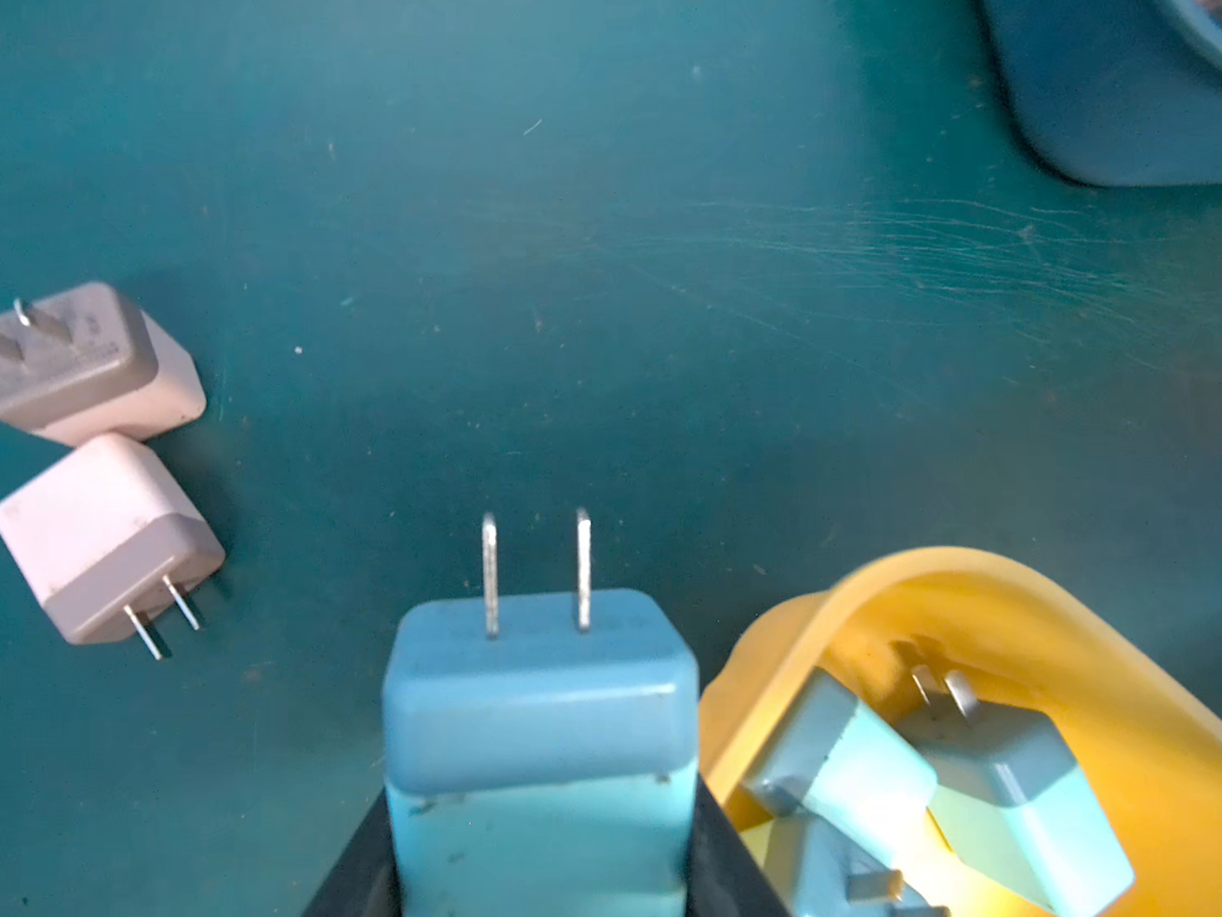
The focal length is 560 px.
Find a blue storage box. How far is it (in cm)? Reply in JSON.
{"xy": [1151, 96], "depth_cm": 19.2}
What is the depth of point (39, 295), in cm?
19.1
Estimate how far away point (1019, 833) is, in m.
0.145
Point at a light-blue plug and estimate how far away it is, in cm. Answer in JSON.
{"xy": [538, 710], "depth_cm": 6.7}
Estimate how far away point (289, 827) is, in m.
0.168
